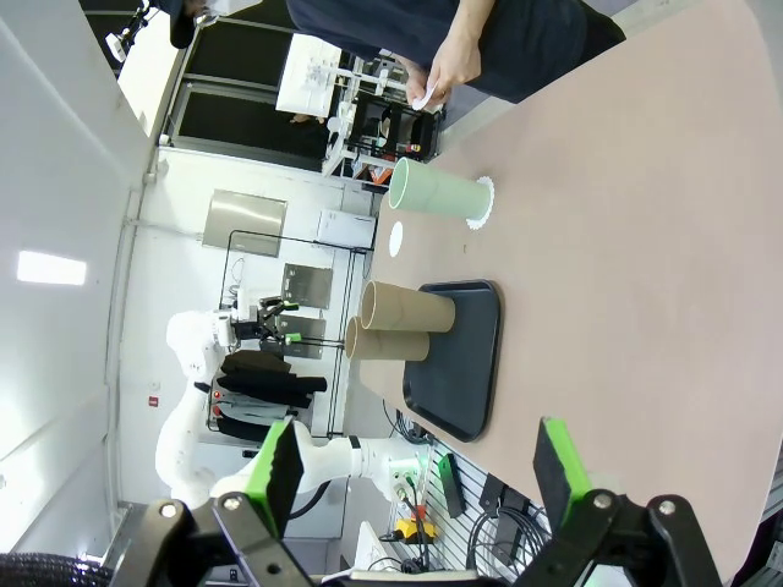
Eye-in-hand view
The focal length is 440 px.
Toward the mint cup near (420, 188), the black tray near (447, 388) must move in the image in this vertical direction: up.
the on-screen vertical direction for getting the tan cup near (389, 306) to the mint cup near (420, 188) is up
